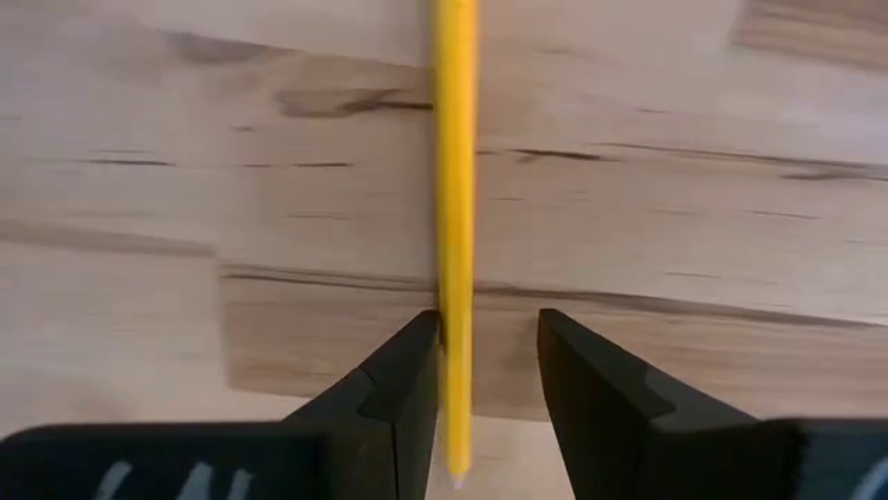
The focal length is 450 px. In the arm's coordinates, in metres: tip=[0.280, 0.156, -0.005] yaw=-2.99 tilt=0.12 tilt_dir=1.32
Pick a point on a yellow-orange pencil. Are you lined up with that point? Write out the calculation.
Yellow-orange pencil: pixel (461, 236)
Where the gripper would land: (495, 315)
Offset right in the picture: about -0.009 m
Offset up in the picture: about 0.024 m
Picture right, in the arm's axes = (cos(yaw), sin(yaw)) = (cos(-2.99), sin(-2.99)) = (-0.989, -0.151)
Picture up, in the arm's axes = (-sin(yaw), cos(yaw)) = (0.151, -0.989)
Move = offset right * picture right + offset up * picture up = -0.009 * (-0.989, -0.151) + 0.024 * (0.151, -0.989) = (0.013, -0.022) m
New position = tip + move = (0.280, 0.156) + (0.013, -0.022) = (0.293, 0.134) m
Length of the move = sqrt(0.013^2 + (-0.022)^2) = 0.026 m
Lined up (within 0.02 m)? 0.026 >= 0.02, so no
